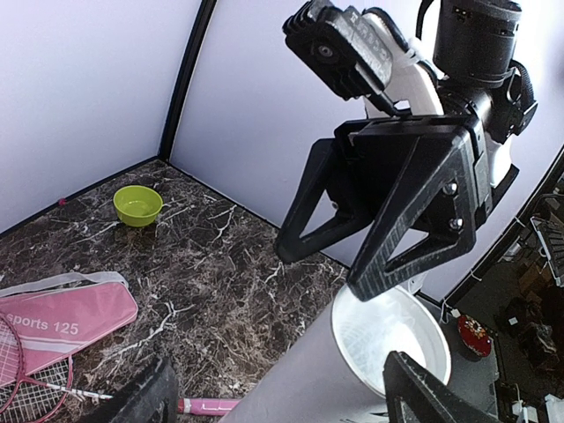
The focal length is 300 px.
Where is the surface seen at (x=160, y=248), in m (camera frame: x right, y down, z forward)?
(-0.242, 0.077, 0.611)

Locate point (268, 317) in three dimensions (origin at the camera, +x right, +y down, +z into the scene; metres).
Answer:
(-0.013, 0.209, 0.579)

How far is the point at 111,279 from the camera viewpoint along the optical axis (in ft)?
1.52

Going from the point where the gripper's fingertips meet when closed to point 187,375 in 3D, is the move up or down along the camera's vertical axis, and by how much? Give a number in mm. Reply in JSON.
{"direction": "down", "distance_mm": 205}

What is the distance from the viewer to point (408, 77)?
150 mm

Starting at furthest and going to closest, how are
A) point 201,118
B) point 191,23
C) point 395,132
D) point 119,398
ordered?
point 201,118 > point 191,23 > point 395,132 > point 119,398

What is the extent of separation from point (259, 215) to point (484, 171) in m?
0.81

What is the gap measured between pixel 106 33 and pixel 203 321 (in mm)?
613

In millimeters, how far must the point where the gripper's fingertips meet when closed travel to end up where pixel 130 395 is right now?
50

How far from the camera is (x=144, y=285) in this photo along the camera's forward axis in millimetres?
523

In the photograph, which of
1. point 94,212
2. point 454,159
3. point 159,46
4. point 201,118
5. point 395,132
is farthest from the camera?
point 201,118

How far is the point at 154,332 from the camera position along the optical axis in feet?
1.50

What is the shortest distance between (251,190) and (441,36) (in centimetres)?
76.9

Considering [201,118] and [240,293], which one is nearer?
[240,293]

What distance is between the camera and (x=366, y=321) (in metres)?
0.13

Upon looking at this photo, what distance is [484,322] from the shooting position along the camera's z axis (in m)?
0.80

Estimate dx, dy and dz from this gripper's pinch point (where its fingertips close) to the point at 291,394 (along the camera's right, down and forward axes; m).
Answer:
(0.005, 0.032, 0.033)

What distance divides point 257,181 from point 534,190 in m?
0.78

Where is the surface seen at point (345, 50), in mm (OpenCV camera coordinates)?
(33, -76, 125)

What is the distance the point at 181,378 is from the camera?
1.353 feet

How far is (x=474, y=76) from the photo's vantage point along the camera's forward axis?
0.510ft

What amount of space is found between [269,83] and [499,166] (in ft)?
1.95

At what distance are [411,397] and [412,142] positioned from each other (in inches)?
4.65

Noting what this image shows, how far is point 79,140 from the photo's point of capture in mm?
584

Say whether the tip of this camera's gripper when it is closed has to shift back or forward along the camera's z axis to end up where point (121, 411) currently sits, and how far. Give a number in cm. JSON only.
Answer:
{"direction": "back", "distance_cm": 3.6}

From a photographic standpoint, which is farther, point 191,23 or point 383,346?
point 191,23
